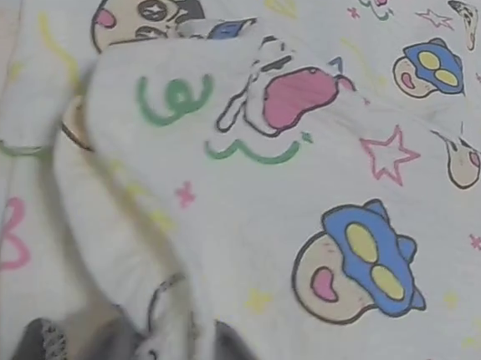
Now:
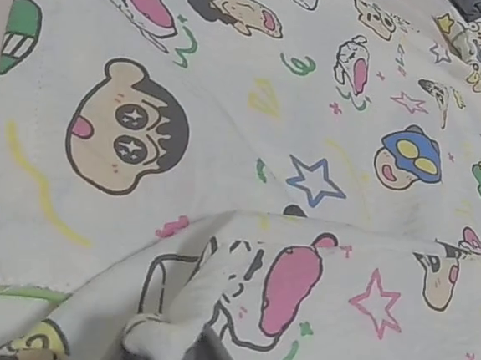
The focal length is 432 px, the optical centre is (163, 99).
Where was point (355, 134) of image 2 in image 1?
[373, 40]
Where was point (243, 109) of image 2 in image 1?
[262, 12]
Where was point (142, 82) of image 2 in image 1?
out of view
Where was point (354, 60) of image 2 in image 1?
out of view
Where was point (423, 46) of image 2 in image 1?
out of view
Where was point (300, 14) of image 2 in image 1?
out of view
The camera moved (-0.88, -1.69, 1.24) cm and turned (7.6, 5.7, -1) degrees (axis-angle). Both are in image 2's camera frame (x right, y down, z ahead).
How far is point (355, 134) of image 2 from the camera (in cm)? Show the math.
Same point in image 1: (373, 40)
Lens distortion: too large to triangulate
Depth: about 21.1 cm
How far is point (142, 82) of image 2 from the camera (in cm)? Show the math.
Same point in image 1: out of view, so can't triangulate
Depth: about 15.6 cm
